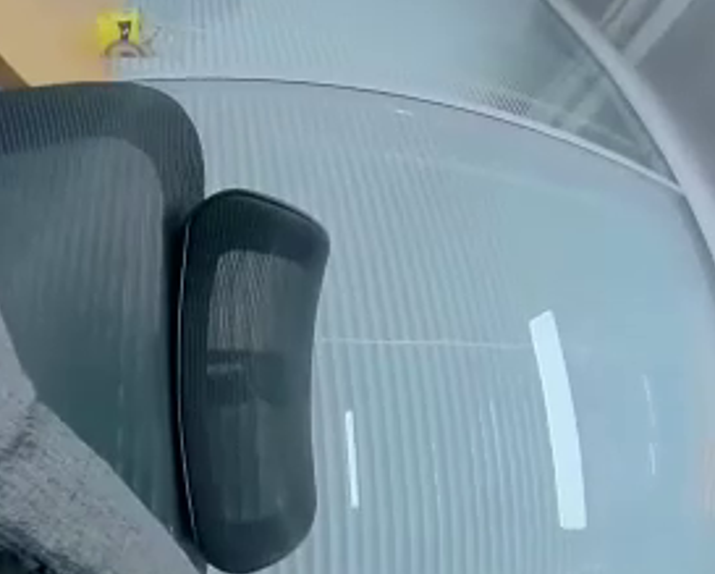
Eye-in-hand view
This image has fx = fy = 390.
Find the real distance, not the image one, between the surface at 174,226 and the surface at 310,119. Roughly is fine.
0.53 m
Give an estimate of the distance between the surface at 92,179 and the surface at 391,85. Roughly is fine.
0.79 m
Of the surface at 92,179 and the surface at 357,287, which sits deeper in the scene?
the surface at 357,287
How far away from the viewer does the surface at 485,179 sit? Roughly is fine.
0.88 m
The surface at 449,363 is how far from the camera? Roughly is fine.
0.65 m
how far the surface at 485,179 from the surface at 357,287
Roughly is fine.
0.42 m
